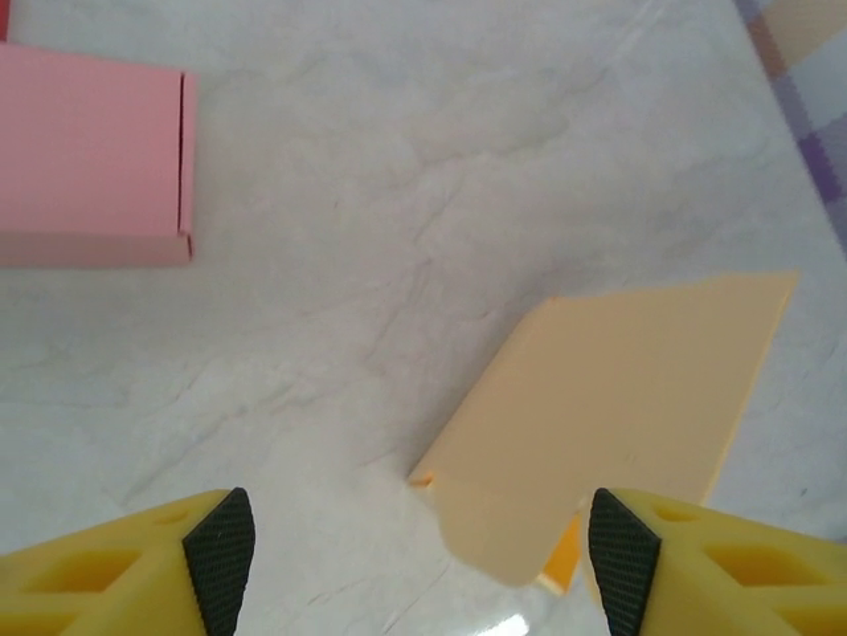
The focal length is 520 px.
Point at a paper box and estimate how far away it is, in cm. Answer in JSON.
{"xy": [616, 391], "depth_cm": 24.5}
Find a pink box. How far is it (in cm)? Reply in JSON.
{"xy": [95, 131], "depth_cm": 27.0}
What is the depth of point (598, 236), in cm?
43.1
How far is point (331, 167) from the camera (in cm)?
36.3
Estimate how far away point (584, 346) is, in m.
0.29
